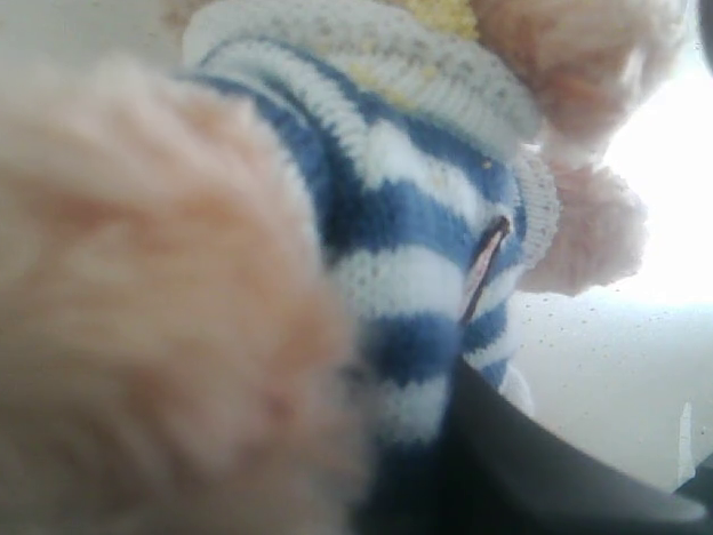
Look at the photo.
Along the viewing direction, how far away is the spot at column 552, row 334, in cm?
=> 38.3 centimeters
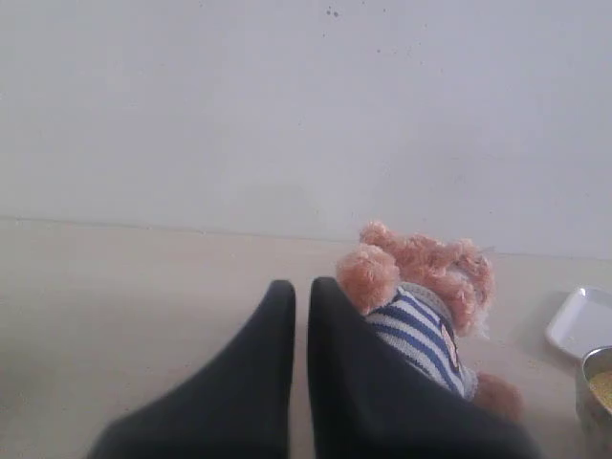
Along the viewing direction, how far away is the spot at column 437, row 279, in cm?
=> 40.4 centimeters
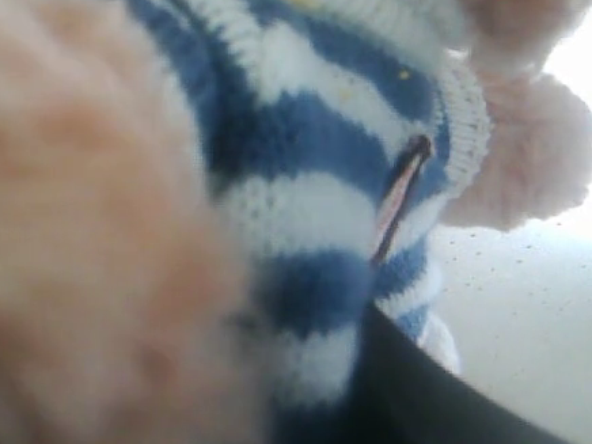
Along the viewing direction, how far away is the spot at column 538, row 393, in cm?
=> 48.2 centimeters
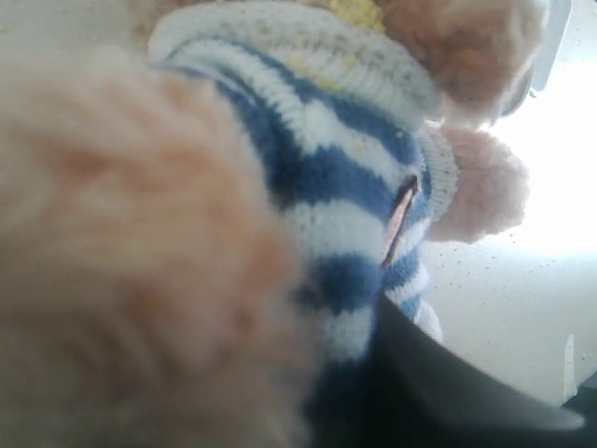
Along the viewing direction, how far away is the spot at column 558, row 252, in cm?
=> 48.3 centimeters
